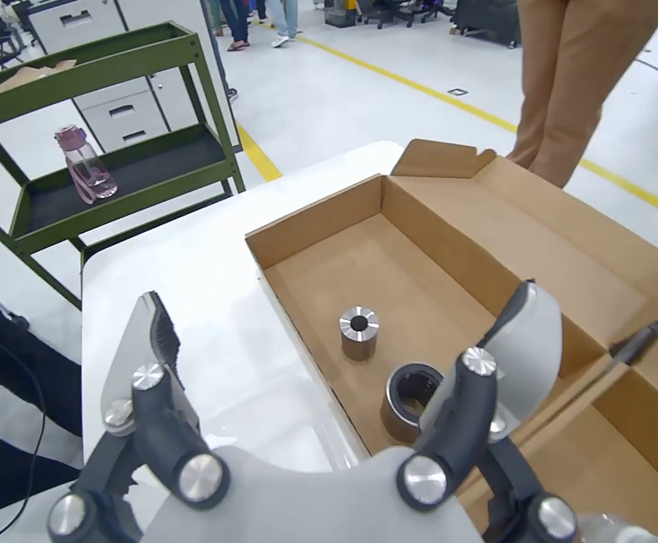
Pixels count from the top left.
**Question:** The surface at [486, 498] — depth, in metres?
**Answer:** about 0.234 metres

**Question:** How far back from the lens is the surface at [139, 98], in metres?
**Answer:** about 1.455 metres

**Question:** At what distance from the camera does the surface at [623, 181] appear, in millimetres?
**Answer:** about 1394 millimetres

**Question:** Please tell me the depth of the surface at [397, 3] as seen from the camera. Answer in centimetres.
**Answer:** about 341.6 centimetres

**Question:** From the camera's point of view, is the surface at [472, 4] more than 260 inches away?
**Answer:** no

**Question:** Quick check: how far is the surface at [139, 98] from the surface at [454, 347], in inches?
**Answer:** about 73.0 inches

